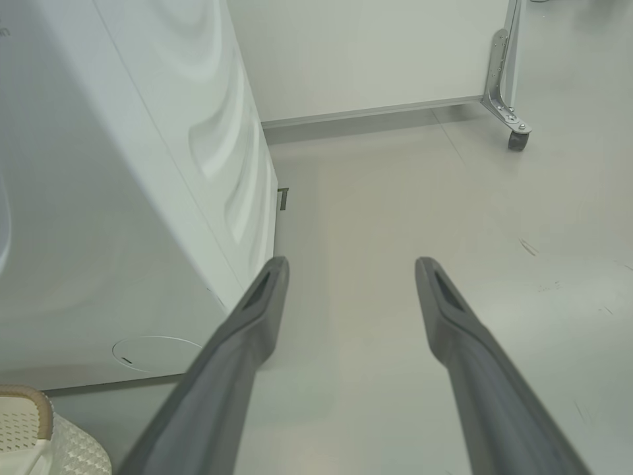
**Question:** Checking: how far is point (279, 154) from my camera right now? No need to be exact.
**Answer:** 37 in.

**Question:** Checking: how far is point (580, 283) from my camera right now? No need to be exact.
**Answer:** 18 in.

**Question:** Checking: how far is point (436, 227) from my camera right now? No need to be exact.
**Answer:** 24 in.

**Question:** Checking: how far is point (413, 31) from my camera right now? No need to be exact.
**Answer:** 29 in.

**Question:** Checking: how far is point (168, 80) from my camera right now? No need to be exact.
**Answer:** 11 in.

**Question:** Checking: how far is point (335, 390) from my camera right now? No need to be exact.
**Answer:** 16 in.

